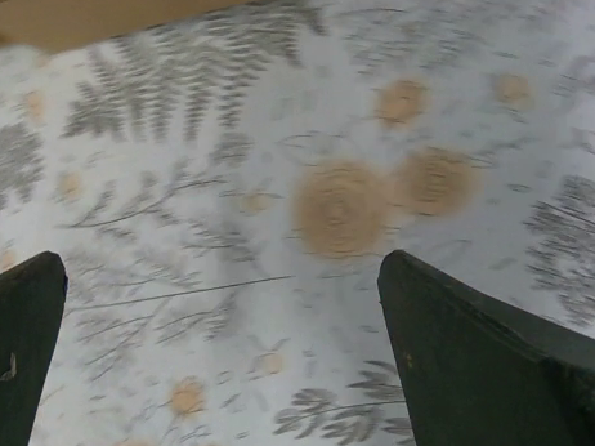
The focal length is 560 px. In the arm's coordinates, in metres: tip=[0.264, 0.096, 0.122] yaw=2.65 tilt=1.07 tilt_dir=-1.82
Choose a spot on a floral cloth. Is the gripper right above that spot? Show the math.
Floral cloth: at (482, 108)
Spot straight below the gripper: (325, 269)
Offset right in the picture ~ 0.070 m
Offset up in the picture ~ 0.068 m
Picture right, in the arm's axes = (cos(yaw), sin(yaw)) = (cos(2.65), sin(2.65)) = (-0.882, 0.472)
Picture up, in the arm's axes = (-sin(yaw), cos(yaw)) = (-0.472, -0.882)
Move = offset right * picture right + offset up * picture up = 0.070 * (-0.882, 0.472) + 0.068 * (-0.472, -0.882) = (-0.094, -0.027) m
Goal = tip + move = (0.264, 0.096) + (-0.094, -0.027) = (0.170, 0.069) m
Distance to move = sqrt((-0.094)**2 + (-0.027)**2) = 0.098 m
Lined up (within 0.02 m)? 0.098 >= 0.02, so no
